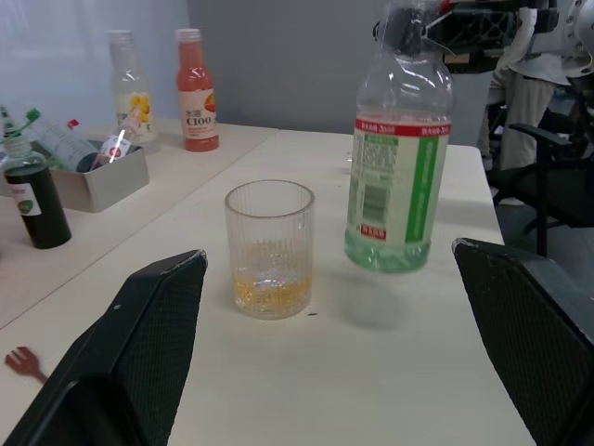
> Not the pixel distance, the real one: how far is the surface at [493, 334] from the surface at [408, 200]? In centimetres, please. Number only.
16.2
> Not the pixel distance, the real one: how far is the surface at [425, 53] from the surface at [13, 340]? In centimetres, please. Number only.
35.5
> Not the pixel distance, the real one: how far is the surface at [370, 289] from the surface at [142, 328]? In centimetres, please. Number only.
28.1
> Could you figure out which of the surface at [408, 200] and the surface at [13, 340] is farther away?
surface at [13, 340]
